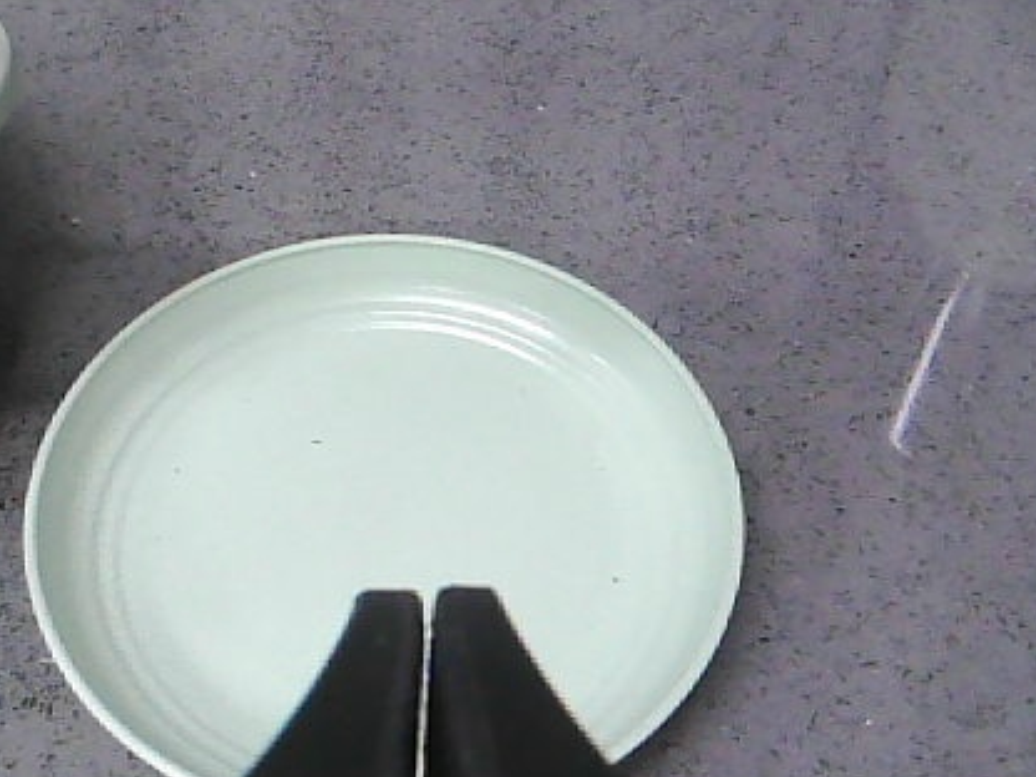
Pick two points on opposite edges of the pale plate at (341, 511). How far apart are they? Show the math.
Real size ≈ 19.5 cm
Edge pixels: (27, 543), (736, 472)
Size in pixels = √((736 − 27)² + (543 − 472)²) = 713 px
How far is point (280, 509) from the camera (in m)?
0.365
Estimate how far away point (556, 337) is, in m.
0.393
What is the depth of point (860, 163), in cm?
48.4
